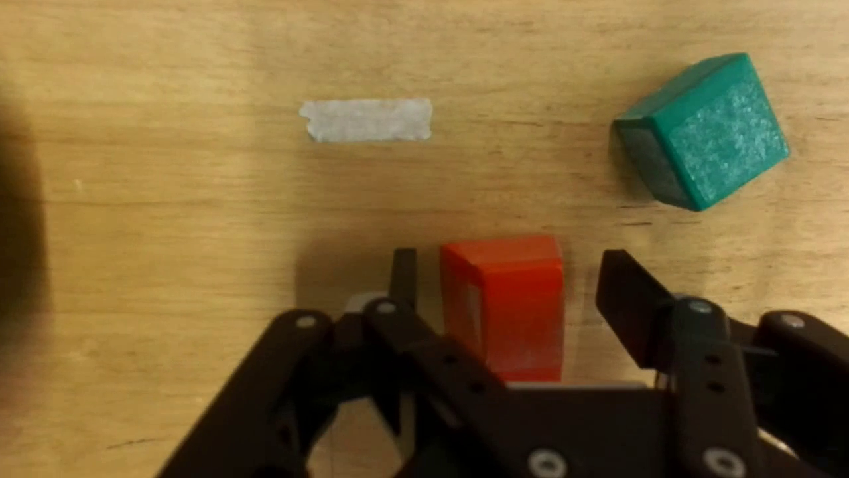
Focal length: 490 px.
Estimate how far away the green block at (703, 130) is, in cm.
14.7
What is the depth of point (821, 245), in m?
0.17
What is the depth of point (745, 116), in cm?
13.8
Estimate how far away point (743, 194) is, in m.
0.17
